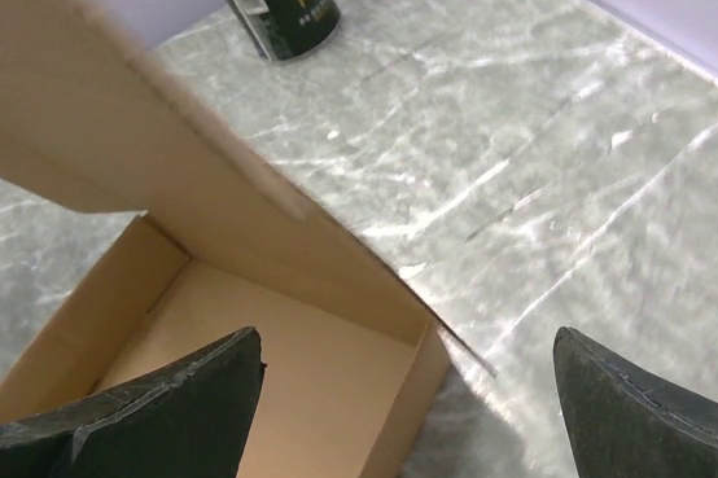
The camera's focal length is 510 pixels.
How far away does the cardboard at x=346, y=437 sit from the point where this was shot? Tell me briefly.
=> Depth: 33.0 cm.
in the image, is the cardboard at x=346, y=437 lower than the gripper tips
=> Yes.
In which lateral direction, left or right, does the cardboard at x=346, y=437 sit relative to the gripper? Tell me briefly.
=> Left for the cardboard at x=346, y=437.
